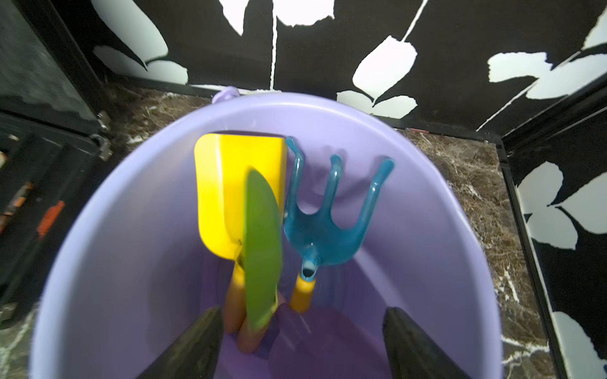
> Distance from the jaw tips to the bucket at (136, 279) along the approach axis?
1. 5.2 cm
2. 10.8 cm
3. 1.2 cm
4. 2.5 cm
4. 2.5 cm
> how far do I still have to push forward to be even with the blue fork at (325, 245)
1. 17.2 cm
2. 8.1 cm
2. 8.1 cm
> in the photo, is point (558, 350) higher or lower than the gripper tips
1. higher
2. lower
2. lower
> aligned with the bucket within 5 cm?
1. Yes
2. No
2. No
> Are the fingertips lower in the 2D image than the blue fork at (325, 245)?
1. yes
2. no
1. yes
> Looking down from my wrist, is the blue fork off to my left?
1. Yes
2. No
2. No
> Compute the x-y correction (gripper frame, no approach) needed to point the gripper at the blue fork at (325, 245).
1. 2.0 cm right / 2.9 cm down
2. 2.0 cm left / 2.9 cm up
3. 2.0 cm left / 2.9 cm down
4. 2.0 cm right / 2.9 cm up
1. 2.0 cm right / 2.9 cm down
